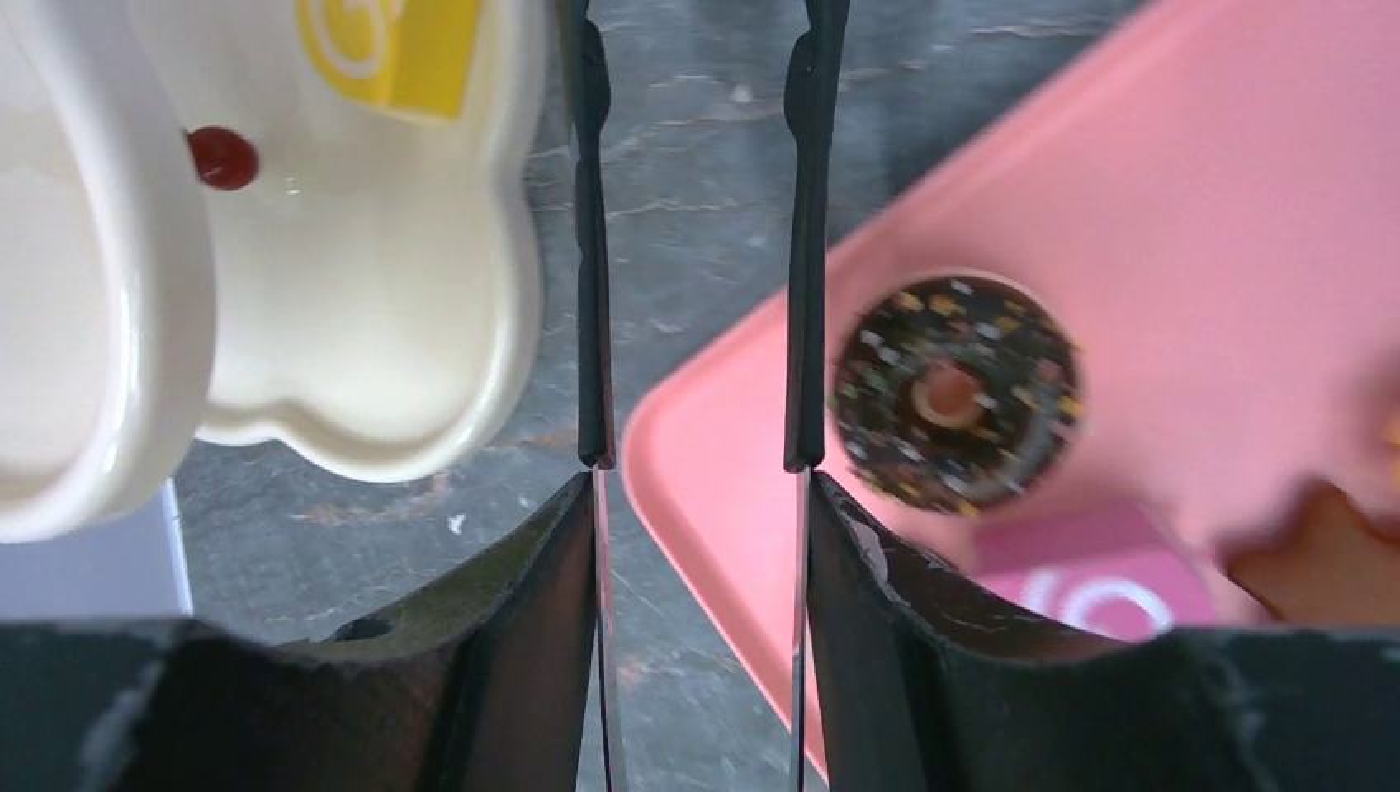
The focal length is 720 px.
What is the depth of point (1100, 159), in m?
0.186
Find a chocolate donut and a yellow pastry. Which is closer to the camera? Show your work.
Chocolate donut: pixel (955, 391), depth ≈ 19.1 cm
Yellow pastry: pixel (388, 47), depth ≈ 22.1 cm
Compare the depths: 19.1 < 22.1
Answer: chocolate donut
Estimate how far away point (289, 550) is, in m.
0.346
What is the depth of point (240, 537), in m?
0.358
